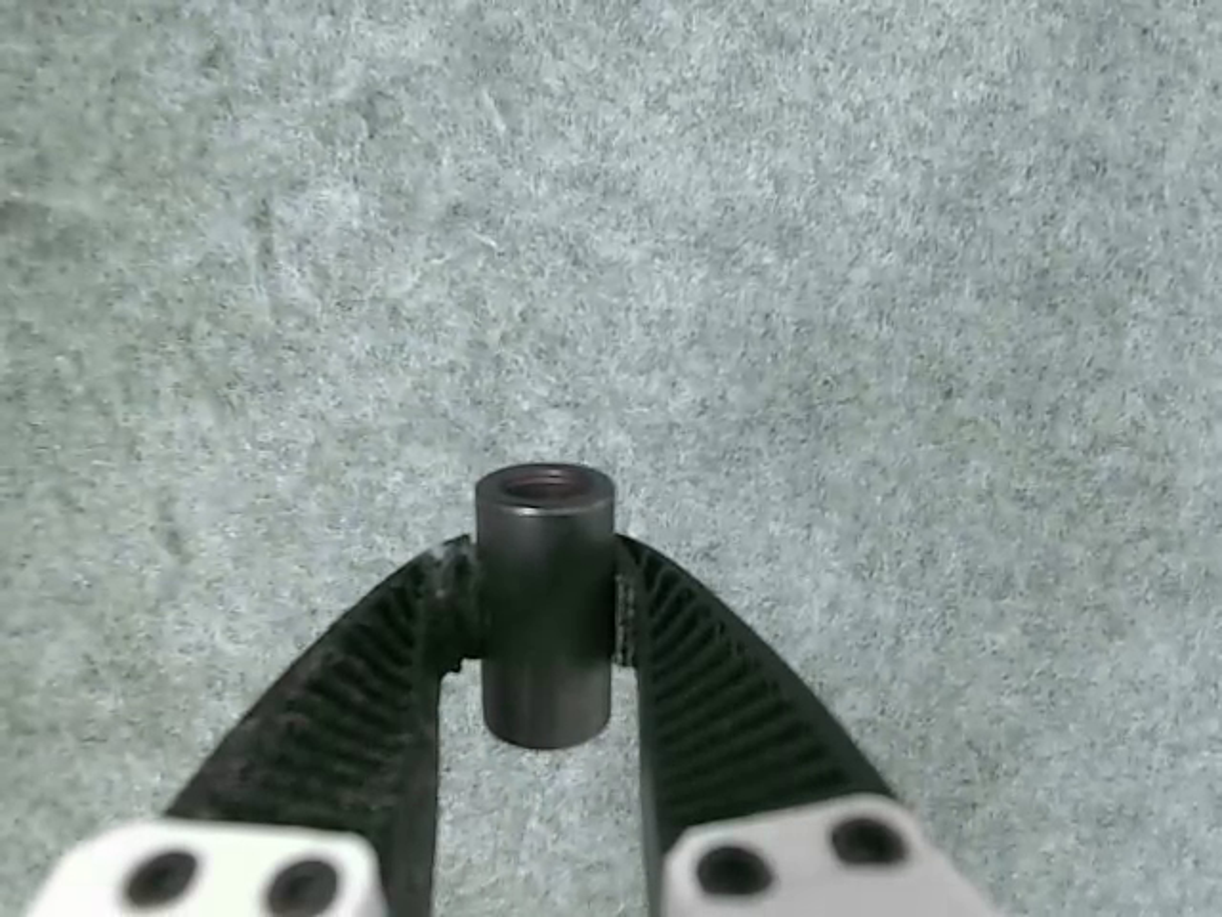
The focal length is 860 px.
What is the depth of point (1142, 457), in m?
0.235
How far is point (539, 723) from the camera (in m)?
0.130
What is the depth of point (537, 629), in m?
0.125
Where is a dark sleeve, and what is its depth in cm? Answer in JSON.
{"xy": [547, 604], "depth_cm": 12.4}
